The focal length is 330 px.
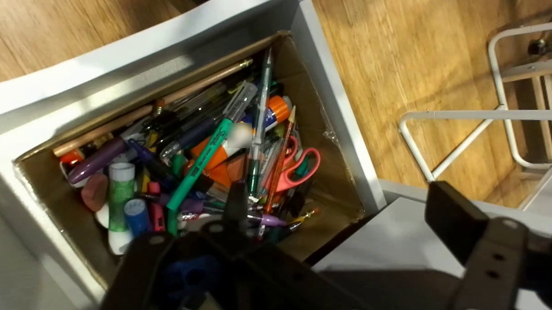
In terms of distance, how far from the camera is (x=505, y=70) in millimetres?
1126

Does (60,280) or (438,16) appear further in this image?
(438,16)

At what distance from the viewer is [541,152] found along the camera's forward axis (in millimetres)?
1224

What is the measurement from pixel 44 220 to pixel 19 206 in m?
0.023

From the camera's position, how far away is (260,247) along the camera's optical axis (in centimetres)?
9.6

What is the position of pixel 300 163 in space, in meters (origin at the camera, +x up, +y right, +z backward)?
(-0.010, 0.027, -0.366)

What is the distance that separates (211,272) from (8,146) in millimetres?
283

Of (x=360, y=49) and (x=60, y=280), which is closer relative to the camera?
(x=60, y=280)

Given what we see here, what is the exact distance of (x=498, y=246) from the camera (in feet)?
0.314

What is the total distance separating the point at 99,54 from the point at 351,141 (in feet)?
0.714

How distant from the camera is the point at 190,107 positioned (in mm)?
303

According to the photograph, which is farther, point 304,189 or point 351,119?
point 304,189

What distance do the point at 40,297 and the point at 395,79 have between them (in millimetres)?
897

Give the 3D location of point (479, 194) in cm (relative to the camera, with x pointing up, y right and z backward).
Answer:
(-13.8, 70.5, -115.5)

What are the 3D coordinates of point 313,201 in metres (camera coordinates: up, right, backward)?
(-0.054, 0.043, -0.384)

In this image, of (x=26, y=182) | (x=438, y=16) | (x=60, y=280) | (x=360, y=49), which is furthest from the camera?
(x=438, y=16)

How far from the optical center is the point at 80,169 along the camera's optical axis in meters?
0.264

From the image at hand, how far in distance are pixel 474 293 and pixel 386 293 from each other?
0.066 feet

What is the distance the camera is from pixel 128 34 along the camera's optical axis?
62.6 centimetres

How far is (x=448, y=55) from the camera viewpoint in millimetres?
1005

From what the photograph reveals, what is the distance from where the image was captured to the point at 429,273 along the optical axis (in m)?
0.094

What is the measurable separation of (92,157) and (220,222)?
20.1 cm

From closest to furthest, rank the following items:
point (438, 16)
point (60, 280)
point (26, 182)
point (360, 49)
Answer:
1. point (26, 182)
2. point (60, 280)
3. point (360, 49)
4. point (438, 16)
